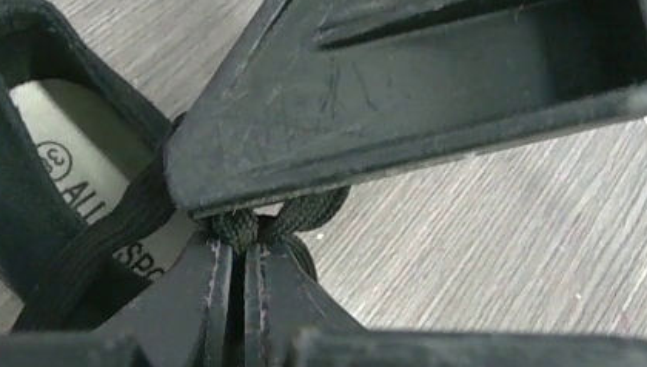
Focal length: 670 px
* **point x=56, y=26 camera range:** 15.5cm.
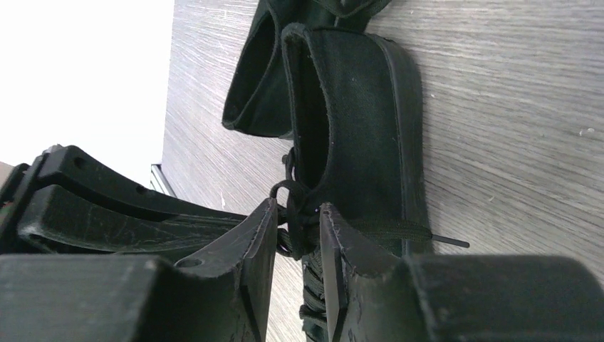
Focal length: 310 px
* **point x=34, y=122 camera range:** 57.5cm.
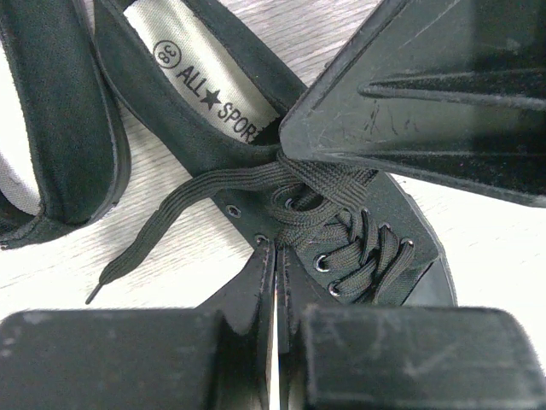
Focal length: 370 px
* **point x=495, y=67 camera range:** 8.3cm.
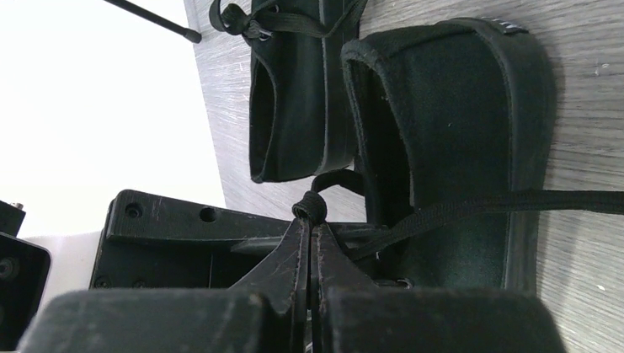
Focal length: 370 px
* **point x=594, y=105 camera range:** 13.1cm.
